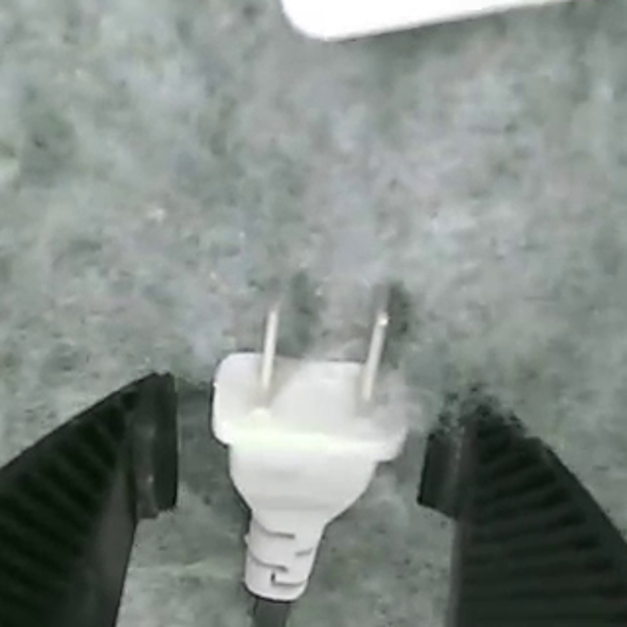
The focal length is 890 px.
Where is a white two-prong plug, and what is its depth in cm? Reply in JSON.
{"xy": [307, 415], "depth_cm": 12.8}
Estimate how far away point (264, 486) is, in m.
0.128
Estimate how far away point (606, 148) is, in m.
0.123
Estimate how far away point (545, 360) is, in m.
0.137
